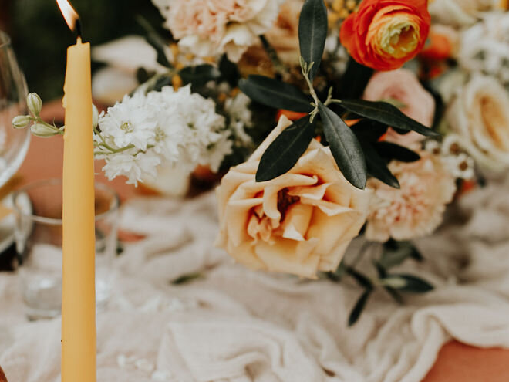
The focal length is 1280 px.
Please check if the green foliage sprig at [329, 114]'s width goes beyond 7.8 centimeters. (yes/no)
Yes
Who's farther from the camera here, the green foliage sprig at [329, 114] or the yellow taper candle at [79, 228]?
The green foliage sprig
